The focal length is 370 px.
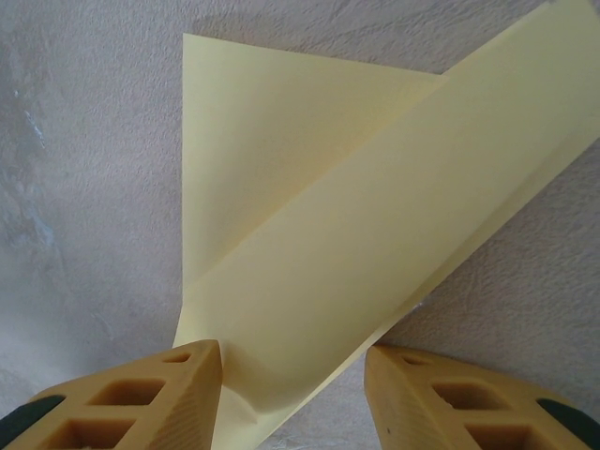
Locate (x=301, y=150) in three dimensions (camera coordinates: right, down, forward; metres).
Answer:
(0.001, -0.014, 0.074)

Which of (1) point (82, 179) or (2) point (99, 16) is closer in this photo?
(2) point (99, 16)

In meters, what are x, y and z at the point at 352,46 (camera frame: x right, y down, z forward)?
(0.010, -0.031, 0.065)

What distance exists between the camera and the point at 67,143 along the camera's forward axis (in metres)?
0.115

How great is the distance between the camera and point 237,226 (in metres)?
0.090

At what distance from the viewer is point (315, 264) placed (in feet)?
0.266

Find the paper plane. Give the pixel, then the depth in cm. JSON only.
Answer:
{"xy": [356, 244], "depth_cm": 7.4}

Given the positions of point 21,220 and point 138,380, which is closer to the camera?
point 138,380

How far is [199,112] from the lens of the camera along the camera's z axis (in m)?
0.085

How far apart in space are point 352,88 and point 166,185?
59mm

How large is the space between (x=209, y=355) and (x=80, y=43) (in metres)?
0.087

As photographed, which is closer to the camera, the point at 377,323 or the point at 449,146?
the point at 449,146

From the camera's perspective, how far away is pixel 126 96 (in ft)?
0.314

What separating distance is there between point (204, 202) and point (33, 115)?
72mm

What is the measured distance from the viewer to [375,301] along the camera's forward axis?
79 mm

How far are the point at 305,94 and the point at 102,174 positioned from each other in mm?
75

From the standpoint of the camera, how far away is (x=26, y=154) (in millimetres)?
128

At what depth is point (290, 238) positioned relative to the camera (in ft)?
0.268
